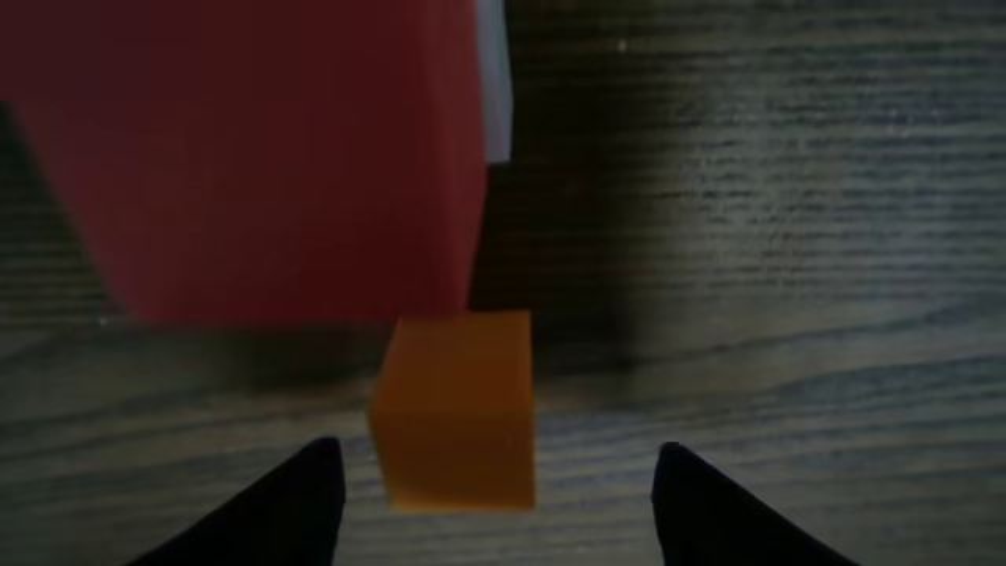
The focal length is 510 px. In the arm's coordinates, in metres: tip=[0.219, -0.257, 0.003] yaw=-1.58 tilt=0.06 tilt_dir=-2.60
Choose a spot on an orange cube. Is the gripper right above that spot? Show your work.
Orange cube: at (451, 406)
Where the gripper would land: (493, 472)
Offset right in the image ≈ -0.005 m
Offset up in the image ≈ 0.023 m
Image right, in the arm's axes = (cos(yaw), sin(yaw)) = (cos(-1.58), sin(-1.58)) = (-0.009, -1.000)
Image up, in the arm's axes = (-sin(yaw), cos(yaw)) = (1.000, -0.009)
Move = offset right × image right + offset up × image up = -0.005 × (-0.009, -1.000) + 0.023 × (1.000, -0.009) = (0.023, 0.005) m
New position = tip + move = (0.219, -0.257) + (0.023, 0.005) = (0.242, -0.252) m
Length of the move = √(0.023² + 0.005²) = 0.024 m
Lined up (within 0.02 m)? 0.024 ≥ 0.02, so no
